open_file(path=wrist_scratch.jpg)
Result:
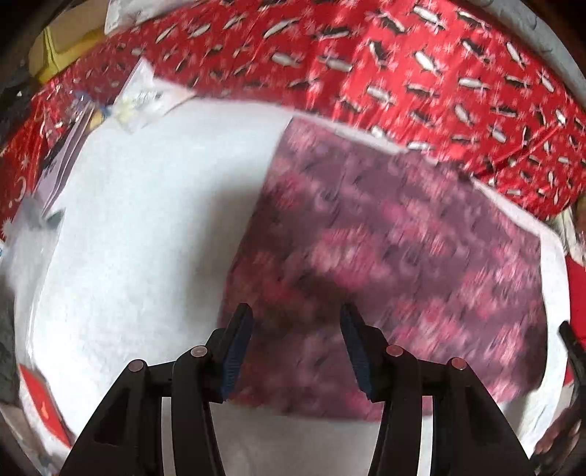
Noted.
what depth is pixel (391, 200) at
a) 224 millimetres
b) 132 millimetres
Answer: a)
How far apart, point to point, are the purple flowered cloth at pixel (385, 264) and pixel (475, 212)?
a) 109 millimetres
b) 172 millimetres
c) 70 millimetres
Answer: b)
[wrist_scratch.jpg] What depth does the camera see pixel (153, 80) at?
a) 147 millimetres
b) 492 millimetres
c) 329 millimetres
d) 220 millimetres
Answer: c)
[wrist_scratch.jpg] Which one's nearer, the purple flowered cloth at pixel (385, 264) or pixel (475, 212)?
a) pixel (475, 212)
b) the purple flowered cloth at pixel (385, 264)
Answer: b)
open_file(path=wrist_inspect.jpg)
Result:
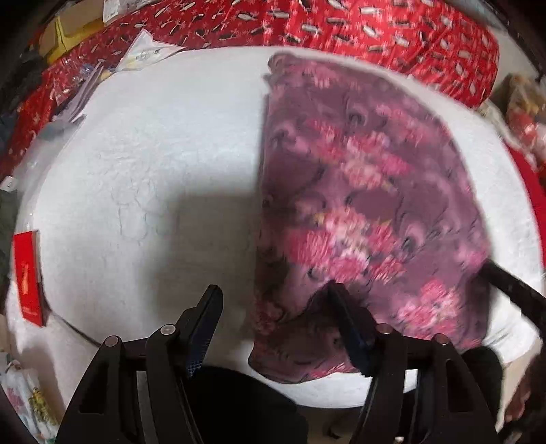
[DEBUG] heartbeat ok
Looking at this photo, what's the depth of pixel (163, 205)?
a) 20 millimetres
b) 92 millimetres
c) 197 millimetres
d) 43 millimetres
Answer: c)
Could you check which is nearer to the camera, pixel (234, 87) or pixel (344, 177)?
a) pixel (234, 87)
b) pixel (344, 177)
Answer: b)
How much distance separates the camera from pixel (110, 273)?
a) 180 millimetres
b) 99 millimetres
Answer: a)
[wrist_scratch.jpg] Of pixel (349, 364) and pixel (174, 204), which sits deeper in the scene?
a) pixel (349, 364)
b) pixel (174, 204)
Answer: b)
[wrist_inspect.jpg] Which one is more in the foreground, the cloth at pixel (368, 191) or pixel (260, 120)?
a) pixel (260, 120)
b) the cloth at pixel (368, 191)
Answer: b)
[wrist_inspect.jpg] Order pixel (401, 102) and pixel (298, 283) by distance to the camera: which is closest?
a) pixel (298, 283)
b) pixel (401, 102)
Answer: a)
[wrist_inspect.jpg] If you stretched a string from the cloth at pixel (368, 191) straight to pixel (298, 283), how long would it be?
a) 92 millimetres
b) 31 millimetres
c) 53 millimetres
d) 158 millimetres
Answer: a)
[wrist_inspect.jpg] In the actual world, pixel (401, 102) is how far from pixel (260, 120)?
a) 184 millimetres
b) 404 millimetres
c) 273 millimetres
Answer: a)
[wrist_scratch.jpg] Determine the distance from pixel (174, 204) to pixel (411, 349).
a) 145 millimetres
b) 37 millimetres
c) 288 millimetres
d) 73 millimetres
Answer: c)
